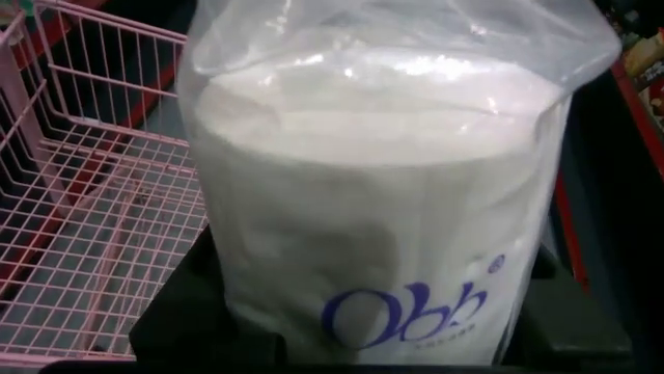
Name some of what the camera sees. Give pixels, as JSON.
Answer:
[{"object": "cart", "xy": [83, 155]}]

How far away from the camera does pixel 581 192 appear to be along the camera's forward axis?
1294 millimetres

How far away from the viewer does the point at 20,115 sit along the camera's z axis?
542 millimetres
